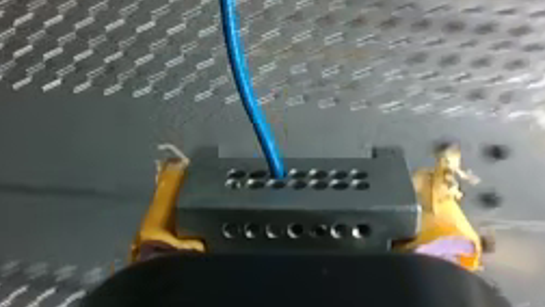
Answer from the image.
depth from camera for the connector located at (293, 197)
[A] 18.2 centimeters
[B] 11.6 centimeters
[B] 11.6 centimeters
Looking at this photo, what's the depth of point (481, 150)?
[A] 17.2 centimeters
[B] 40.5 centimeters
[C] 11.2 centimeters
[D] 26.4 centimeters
[B] 40.5 centimeters
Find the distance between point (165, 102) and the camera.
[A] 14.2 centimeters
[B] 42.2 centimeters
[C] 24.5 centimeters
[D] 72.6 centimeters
[B] 42.2 centimeters
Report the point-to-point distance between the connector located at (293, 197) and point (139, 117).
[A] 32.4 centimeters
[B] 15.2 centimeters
[A] 32.4 centimeters
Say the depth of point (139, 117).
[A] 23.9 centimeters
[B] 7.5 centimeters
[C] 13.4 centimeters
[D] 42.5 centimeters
[D] 42.5 centimeters
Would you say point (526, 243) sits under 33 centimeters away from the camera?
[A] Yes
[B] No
[B] No
